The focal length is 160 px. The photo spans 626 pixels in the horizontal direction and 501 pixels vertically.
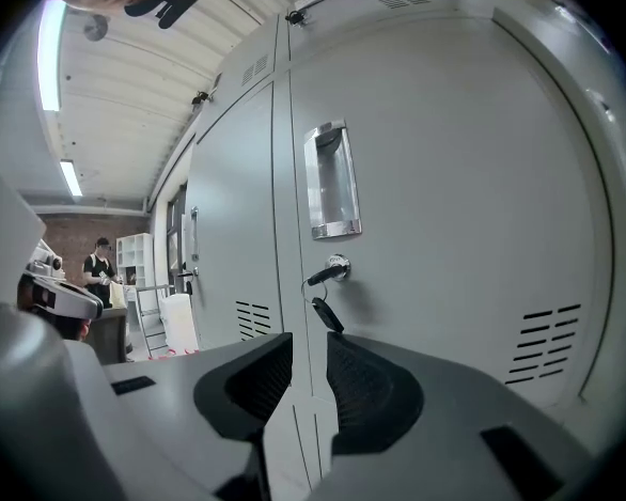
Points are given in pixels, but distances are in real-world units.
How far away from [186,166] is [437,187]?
2900mm

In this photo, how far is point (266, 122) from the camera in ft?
0.567

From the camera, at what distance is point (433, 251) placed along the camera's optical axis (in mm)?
92

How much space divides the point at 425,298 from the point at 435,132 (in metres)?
0.118

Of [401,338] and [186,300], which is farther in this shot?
[186,300]

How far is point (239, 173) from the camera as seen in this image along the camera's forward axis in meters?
0.197

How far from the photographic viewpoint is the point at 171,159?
1725 mm

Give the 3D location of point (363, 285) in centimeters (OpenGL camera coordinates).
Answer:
(3.8, -2.6, -11.6)

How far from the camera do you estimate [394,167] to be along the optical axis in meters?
0.103

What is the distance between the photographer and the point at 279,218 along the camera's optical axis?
0.159 m

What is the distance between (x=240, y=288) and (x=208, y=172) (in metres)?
0.225

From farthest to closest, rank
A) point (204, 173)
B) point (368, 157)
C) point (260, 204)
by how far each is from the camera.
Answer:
point (204, 173), point (260, 204), point (368, 157)

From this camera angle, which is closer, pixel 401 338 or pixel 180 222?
pixel 401 338

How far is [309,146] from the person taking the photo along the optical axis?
140 mm

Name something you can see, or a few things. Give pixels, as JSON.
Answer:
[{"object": "key", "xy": [327, 307]}]

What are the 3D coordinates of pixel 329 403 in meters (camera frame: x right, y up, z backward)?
(0.018, -0.159, -0.130)

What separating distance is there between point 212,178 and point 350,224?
260mm

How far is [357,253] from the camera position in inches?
4.68
